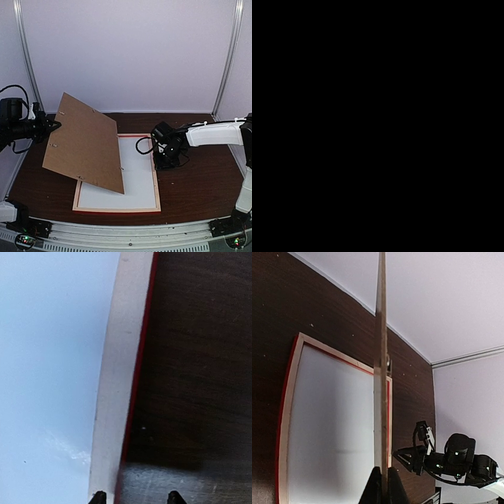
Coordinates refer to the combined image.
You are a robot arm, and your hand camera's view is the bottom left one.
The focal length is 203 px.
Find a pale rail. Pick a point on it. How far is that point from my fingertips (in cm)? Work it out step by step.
Where the fingertips would meet: at (136, 502), depth ≈ 9.2 cm
Pale rail: at (113, 401), depth ≈ 10.6 cm
Ahead = object depth - fingertip depth = 10.6 - 9.2 = 1.4 cm
Right of the fingertips ≈ -1.2 cm
Down from the fingertips ≈ -5.1 cm
Total distance = sqrt(ahead^2 + right^2 + down^2) = sqrt(1.4^2 + (-1.2)^2 + (-5.1)^2) = 5.4 cm
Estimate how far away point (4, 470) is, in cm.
13.4
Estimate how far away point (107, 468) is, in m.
0.112
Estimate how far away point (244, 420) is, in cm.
10.0
